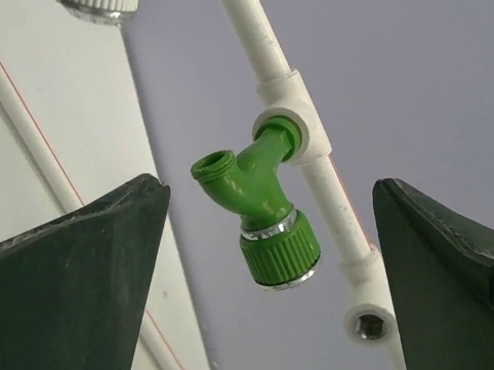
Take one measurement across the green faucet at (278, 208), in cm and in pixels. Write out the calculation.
Real size: about 7.0 cm
Edges: (244, 150), (315, 269)
Size in the image = sqrt((315 - 244)^2 + (269 - 150)^2) = 139 px
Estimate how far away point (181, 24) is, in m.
0.879
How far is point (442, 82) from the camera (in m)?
0.686
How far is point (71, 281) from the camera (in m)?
0.078
